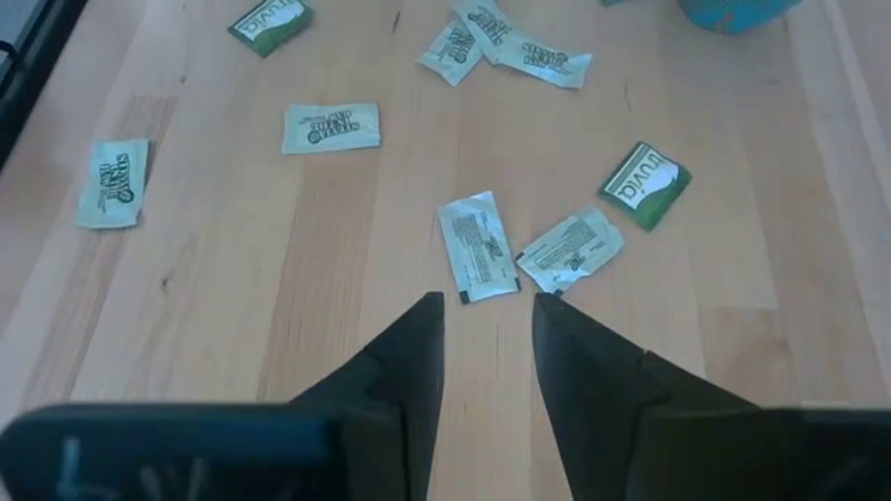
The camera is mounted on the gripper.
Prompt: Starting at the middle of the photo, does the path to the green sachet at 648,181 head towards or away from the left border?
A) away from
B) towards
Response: A

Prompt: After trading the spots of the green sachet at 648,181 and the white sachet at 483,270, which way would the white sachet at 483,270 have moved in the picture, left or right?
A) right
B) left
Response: A

